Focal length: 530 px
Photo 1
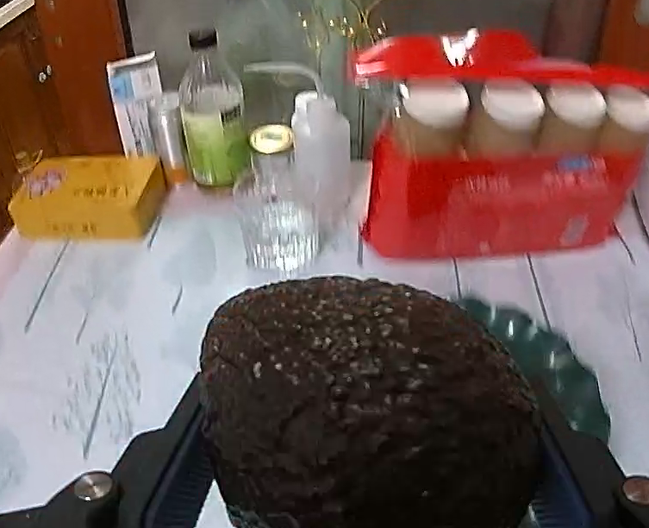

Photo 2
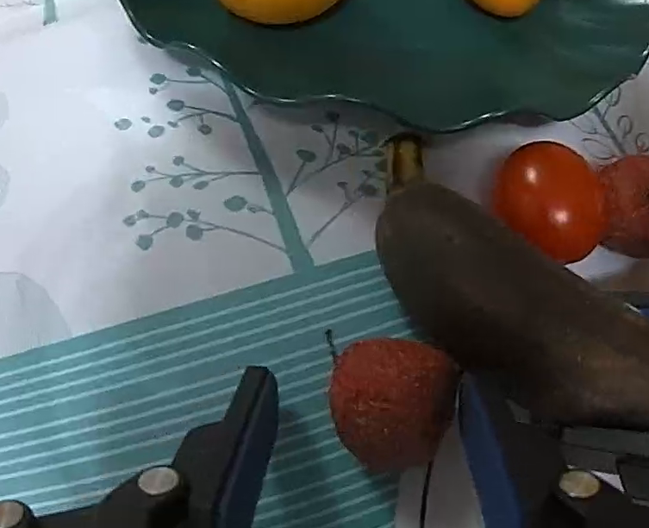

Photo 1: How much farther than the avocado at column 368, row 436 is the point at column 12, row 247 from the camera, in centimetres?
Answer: 50.0
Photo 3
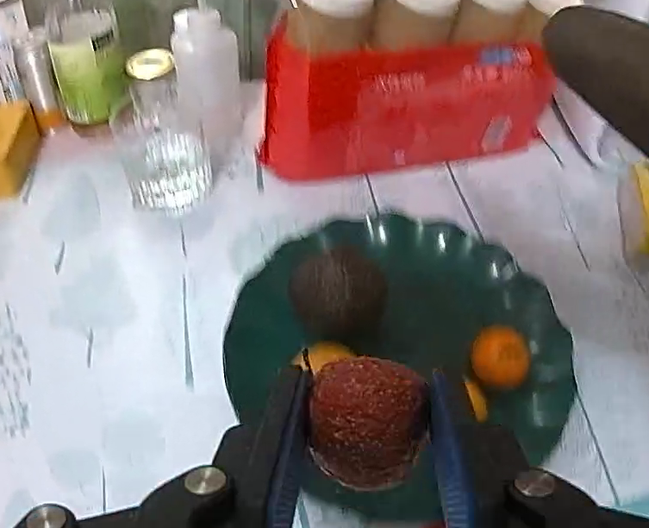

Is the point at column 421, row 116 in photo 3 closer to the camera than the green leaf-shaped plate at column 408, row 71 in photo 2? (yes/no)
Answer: No.
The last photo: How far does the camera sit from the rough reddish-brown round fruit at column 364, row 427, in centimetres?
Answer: 10.8
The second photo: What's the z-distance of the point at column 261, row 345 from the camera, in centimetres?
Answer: 13.7
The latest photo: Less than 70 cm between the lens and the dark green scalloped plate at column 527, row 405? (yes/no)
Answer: Yes.
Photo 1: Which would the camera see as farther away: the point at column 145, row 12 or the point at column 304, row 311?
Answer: point at column 145, row 12
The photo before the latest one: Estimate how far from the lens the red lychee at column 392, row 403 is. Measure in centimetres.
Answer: 10.7
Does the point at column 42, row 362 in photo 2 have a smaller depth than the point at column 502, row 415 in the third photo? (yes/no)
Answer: Yes.
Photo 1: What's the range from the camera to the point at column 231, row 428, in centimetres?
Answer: 8.4
